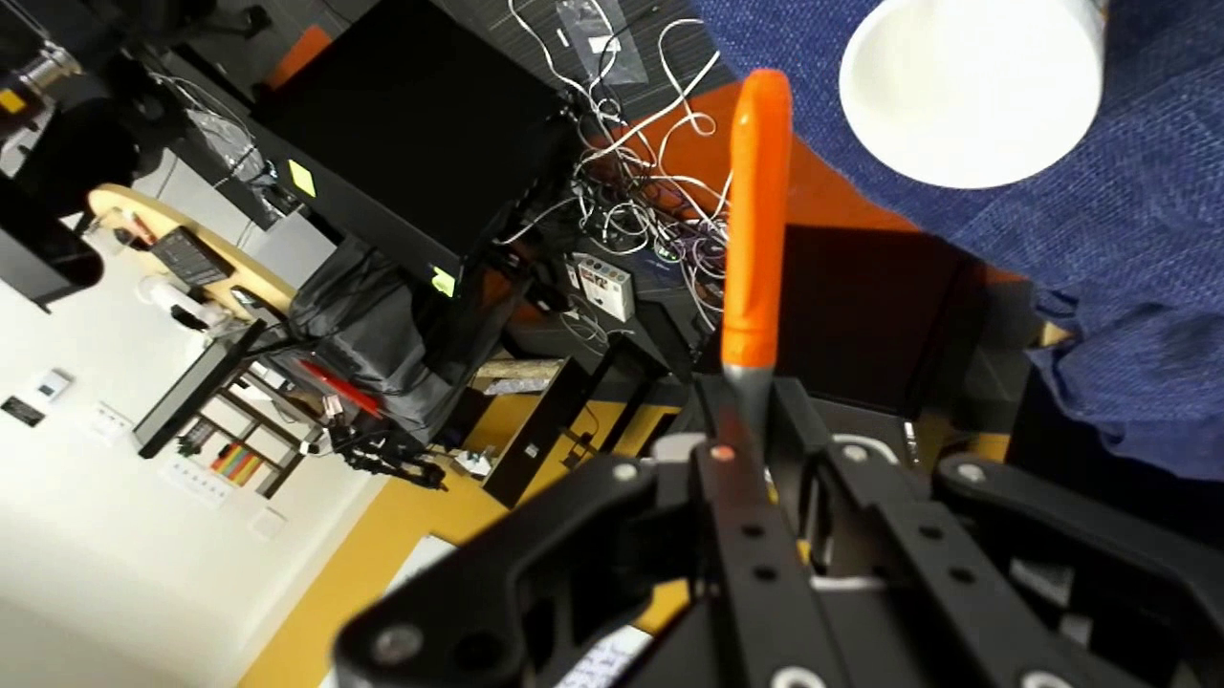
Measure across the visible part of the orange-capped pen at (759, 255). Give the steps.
Actual size ≈ 1.1 cm
Edge pixels: (728, 254), (782, 256)
Size in pixels = √((782 - 728)² + (256 - 254)²) = 54 px
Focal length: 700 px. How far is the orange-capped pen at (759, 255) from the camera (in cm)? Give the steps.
Distance from the camera = focal length · actual size / size in pixels = 700 · 1.1 / 54 = 14.3 cm
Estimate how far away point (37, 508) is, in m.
2.951
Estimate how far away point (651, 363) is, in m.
2.629
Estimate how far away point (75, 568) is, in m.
3.045
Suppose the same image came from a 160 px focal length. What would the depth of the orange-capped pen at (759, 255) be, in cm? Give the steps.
Distance from the camera = focal length · actual size / size in pixels = 160 · 1.1 / 54 = 3.3 cm
